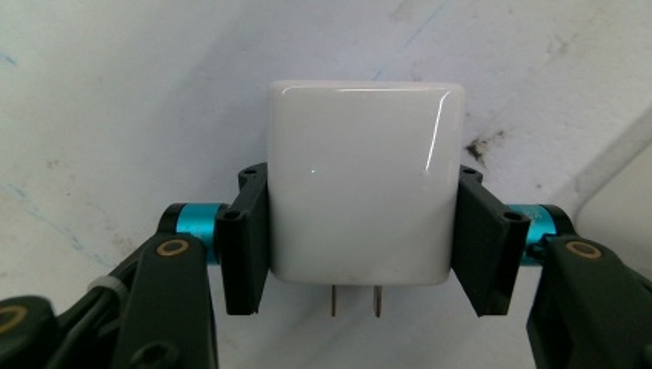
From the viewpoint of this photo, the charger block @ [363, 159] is 7 centimeters away.
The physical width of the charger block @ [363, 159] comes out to 4 centimeters.
